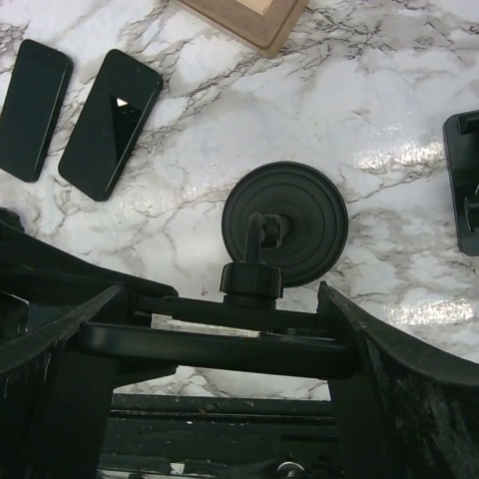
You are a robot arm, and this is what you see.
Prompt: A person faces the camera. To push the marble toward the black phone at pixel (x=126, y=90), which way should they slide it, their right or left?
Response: Right

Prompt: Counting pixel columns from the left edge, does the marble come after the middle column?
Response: Yes

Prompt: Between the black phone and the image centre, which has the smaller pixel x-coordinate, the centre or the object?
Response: The object

